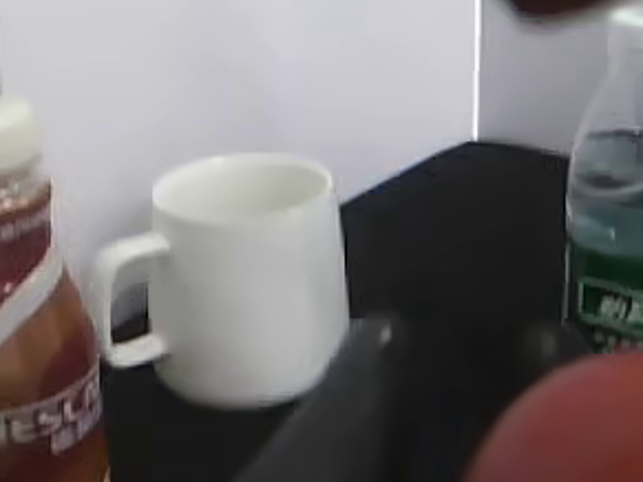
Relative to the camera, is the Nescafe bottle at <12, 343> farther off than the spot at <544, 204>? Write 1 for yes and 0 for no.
0
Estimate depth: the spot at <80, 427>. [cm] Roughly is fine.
Estimated at 40 centimeters.
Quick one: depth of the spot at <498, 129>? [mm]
820 millimeters, roughly.
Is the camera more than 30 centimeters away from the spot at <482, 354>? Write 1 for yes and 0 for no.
1
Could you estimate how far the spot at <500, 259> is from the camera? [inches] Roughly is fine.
The depth is 25 inches.
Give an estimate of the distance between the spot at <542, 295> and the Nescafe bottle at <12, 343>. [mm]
Estimated: 296 millimeters.
